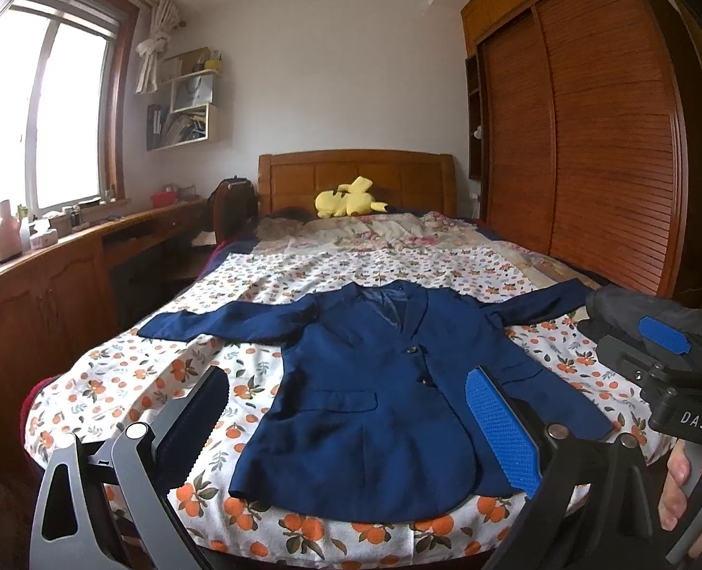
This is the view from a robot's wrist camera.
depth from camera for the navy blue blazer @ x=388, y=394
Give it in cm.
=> About 42.7 cm.
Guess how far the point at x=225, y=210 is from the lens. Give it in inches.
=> About 52.4 in.
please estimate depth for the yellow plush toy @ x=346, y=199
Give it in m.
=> About 1.878 m.
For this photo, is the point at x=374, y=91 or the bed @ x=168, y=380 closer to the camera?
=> The bed @ x=168, y=380.
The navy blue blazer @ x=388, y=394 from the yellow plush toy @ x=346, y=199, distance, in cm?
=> About 162.9 cm.
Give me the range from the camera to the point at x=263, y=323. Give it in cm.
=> About 62.8 cm.
